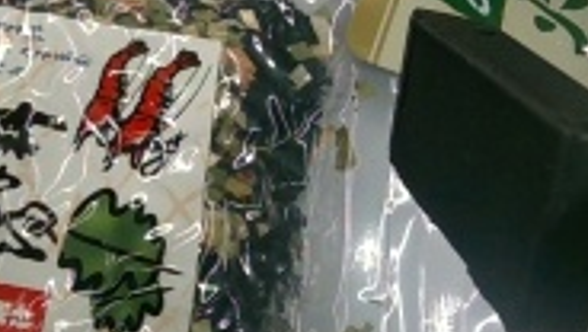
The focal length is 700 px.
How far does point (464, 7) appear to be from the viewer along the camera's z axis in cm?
22.7

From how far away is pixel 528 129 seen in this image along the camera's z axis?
85mm

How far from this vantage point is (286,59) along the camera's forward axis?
0.685 ft

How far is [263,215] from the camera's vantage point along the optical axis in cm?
18.8

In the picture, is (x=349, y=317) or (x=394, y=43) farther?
(x=394, y=43)

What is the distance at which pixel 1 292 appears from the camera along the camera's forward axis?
0.161 metres

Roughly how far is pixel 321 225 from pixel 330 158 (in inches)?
0.79

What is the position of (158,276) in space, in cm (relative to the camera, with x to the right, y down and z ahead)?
(-3.4, 2.7, 17.2)

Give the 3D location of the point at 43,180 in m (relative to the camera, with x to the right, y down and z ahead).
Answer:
(-0.065, 0.004, 0.174)

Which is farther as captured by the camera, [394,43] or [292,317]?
[394,43]

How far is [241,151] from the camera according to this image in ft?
0.632

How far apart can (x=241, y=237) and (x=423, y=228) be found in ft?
0.175

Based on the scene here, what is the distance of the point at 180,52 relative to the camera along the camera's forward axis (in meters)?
0.200

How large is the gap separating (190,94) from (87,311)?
6.6 centimetres

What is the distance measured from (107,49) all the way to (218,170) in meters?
0.049

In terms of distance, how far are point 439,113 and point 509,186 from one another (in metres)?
0.016

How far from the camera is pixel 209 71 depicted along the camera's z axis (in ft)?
0.656

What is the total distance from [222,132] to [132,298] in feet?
0.170

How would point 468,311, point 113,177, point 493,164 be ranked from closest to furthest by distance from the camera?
point 493,164 → point 113,177 → point 468,311

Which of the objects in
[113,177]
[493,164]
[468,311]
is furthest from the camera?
[468,311]

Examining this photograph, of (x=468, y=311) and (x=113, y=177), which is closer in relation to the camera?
(x=113, y=177)

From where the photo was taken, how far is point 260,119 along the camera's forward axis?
198 mm

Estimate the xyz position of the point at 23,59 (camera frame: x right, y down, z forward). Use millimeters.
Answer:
(-77, -30, 187)
